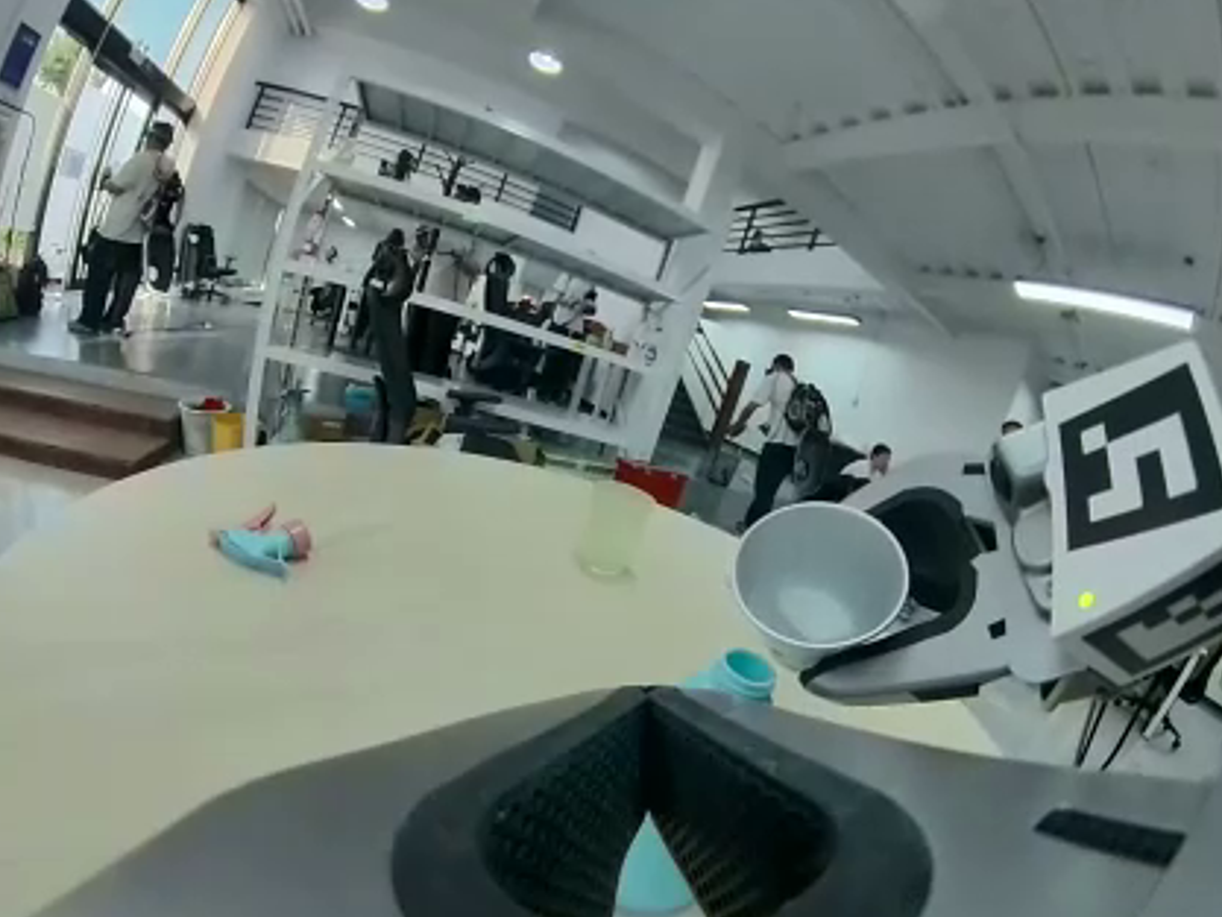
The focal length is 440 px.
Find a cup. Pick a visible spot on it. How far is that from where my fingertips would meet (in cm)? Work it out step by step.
Where the fingertips would meet: pixel (668, 679), depth ≈ 11.0 cm
Cup: pixel (824, 578), depth ≈ 21.4 cm
Ahead = object depth - fingertip depth = 21.4 - 11.0 = 10.4 cm
Right of the fingertips ≈ 8.8 cm
Down from the fingertips ≈ -0.1 cm
Total distance = sqrt(ahead^2 + right^2 + down^2) = sqrt(10.4^2 + 8.8^2 + (-0.1)^2) = 13.6 cm
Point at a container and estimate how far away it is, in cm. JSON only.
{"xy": [739, 672], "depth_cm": 17.6}
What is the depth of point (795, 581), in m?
0.22
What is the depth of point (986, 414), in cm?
390.3
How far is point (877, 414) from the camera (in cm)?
471.0
